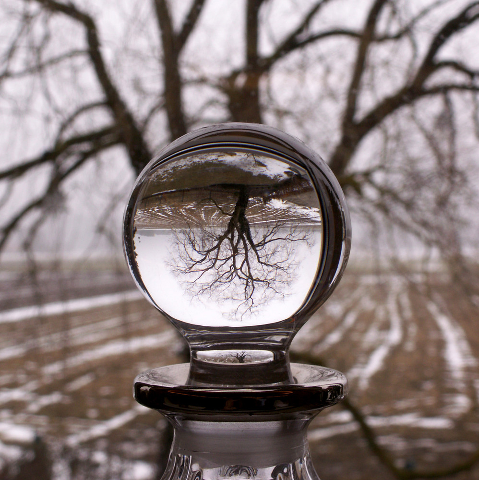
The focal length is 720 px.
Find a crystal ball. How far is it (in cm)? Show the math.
Pixel: (237, 234)
Endpoints: (206, 127), (268, 348)
Size in pixels = sqrt((268 - 206)^2 + (348 - 127)^2) = 230 px
True size ≈ 5.4 cm
Depth = focal length * true size / size in pixels = 720 * 5.4 / 230 = 16.9 cm
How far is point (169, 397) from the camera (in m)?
0.17
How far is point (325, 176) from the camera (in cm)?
17.3
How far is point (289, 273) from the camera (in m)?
0.17
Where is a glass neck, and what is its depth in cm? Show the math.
Pixel: (239, 368)
Endpoints: (189, 368), (290, 369)
Size in pixels = sqrt((290 - 189)^2 + (369 - 368)^2) = 101 px
True size ≈ 2.4 cm
Depth = focal length * true size / size in pixels = 720 * 2.4 / 101 = 17.1 cm
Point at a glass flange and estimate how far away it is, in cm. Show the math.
Pixel: (240, 398)
Endpoints: (135, 395), (346, 392)
Size in pixels = sqrt((346 - 135)^2 + (395 - 392)^2) = 211 px
True size ≈ 4.9 cm
Depth = focal length * true size / size in pixels = 720 * 4.9 / 211 = 16.7 cm
